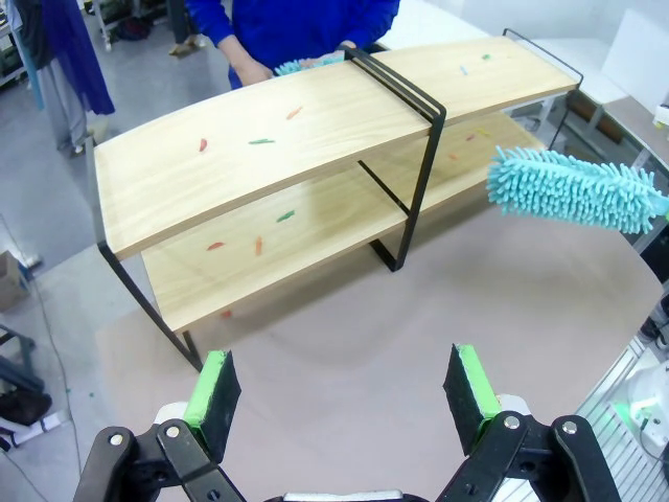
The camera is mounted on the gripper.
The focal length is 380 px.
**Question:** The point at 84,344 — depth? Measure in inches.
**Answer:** 56.1

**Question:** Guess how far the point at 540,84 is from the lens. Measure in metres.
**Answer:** 0.543

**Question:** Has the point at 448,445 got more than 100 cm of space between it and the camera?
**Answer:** Nope

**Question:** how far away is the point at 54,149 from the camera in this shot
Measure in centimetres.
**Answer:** 217.4

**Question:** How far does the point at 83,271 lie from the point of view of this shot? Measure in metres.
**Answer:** 1.632

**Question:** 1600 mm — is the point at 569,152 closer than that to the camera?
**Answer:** Nope

